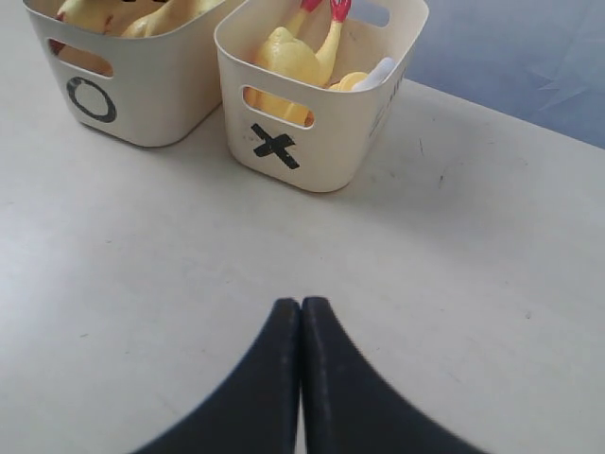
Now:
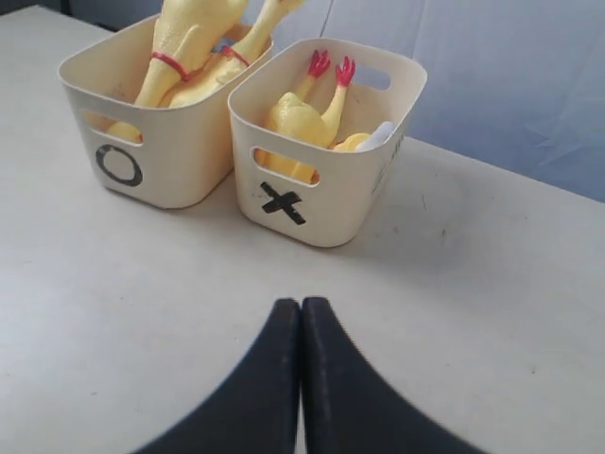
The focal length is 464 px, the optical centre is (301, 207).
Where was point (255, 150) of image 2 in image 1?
[245, 89]
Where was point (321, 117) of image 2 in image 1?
[316, 55]
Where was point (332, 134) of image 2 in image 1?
[327, 73]
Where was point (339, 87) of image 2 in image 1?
[334, 22]
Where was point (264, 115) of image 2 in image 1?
[254, 51]
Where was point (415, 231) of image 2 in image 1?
[411, 177]
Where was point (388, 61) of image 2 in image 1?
out of view
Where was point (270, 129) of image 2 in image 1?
[261, 66]
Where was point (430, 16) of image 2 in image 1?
out of view
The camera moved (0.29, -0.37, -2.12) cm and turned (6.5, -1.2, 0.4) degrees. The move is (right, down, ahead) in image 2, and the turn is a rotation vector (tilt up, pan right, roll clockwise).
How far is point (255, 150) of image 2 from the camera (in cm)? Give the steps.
Same point in image 1: (245, 89)
Lens distortion: small
Corrected for the turn = (245, 89) rotated by (-6.5, 1.2, -0.4) degrees = (255, 144)
Shift in y = 144 - 150 = -6 px, too small to triangulate
Estimated depth ~ 48.7 cm
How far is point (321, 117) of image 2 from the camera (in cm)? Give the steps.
Same point in image 1: (316, 55)
Lens distortion: small
Corrected for the turn = (316, 55) rotated by (-6.5, 1.2, -0.4) degrees = (324, 111)
Shift in y = 111 - 117 = -6 px, too small to triangulate
Estimated depth ~ 59.2 cm
